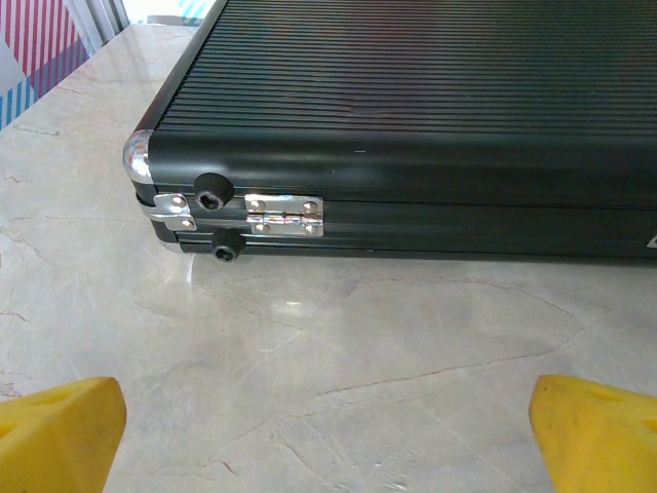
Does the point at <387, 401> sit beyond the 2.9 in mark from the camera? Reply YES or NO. YES
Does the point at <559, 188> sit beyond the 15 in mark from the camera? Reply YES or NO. NO
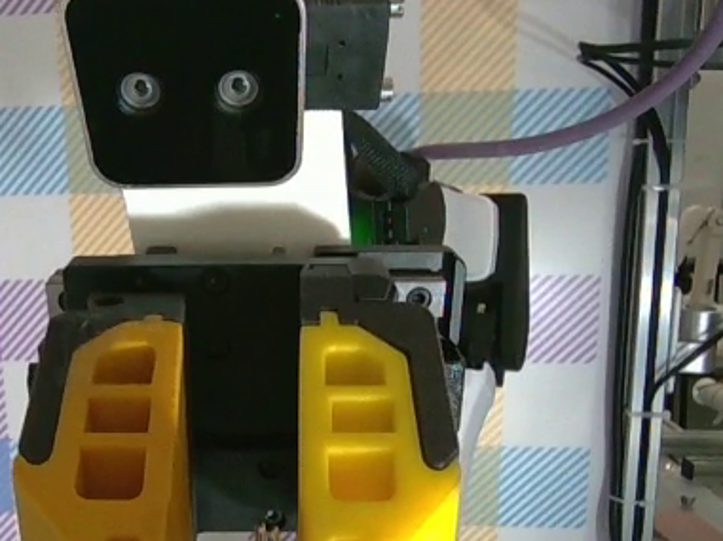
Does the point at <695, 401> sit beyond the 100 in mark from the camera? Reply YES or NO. NO
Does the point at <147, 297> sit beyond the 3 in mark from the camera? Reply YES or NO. YES
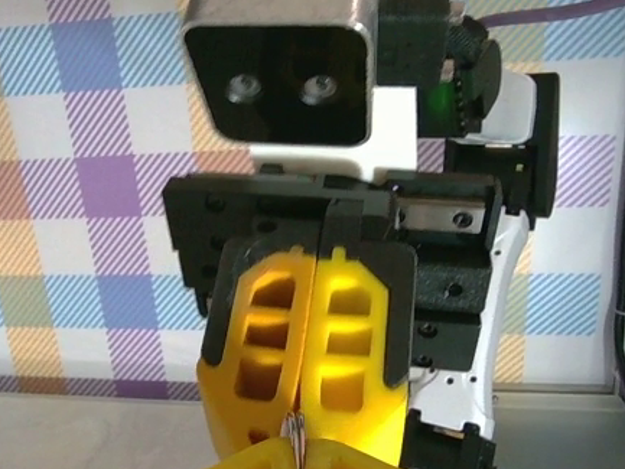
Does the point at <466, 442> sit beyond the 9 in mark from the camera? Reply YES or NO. YES
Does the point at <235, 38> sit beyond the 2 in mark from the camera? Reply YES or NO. YES
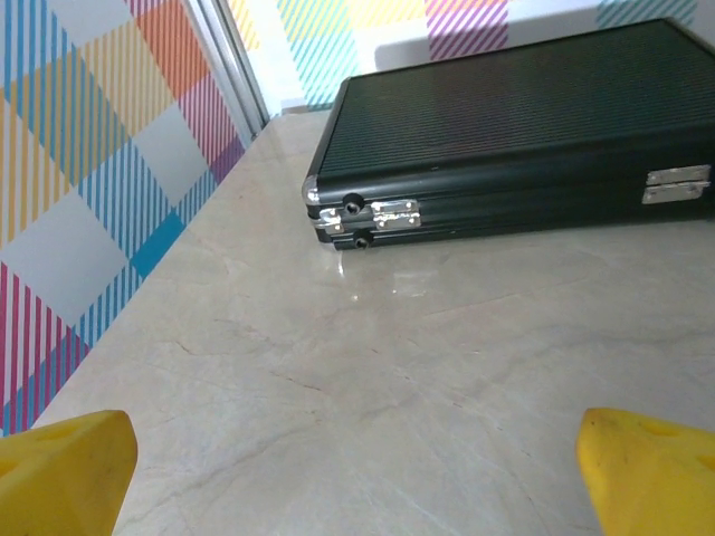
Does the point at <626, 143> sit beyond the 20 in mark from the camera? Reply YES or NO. NO
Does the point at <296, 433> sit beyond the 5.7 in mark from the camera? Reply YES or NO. YES
